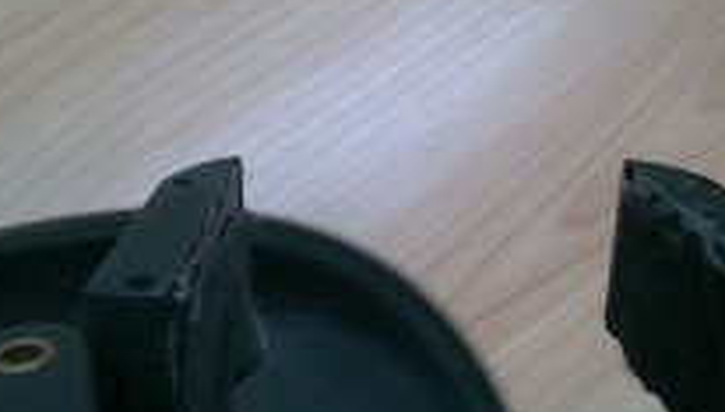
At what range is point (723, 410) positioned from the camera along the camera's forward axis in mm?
79

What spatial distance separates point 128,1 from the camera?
7.76 inches

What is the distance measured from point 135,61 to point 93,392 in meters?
0.14

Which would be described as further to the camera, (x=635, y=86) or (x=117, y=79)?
(x=635, y=86)

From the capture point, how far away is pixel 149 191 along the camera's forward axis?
0.18 metres

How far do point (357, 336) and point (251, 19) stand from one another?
0.291 ft

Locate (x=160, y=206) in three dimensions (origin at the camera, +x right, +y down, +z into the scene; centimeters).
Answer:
(-2.4, 0.0, 9.0)

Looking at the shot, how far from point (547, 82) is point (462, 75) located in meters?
0.02

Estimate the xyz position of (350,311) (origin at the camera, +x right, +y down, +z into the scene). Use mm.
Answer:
(-3, 24, 172)

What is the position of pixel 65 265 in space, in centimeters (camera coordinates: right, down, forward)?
(-6.3, 1.3, 16.2)

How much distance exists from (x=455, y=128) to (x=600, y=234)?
46 millimetres

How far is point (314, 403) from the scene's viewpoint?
0.17 meters

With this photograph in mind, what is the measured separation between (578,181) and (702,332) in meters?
0.12

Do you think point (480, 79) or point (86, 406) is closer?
point (86, 406)

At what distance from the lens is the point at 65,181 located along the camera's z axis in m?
0.18

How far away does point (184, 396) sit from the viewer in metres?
0.07

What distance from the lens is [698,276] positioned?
0.272 ft

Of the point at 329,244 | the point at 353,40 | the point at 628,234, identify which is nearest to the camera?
the point at 628,234

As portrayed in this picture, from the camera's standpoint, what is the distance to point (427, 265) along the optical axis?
18.7cm

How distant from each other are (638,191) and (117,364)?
6.5 cm

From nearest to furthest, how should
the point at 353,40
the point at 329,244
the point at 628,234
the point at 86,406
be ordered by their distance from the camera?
the point at 86,406, the point at 628,234, the point at 329,244, the point at 353,40

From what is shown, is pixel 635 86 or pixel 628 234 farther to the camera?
pixel 635 86

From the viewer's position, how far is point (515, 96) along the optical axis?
208 millimetres
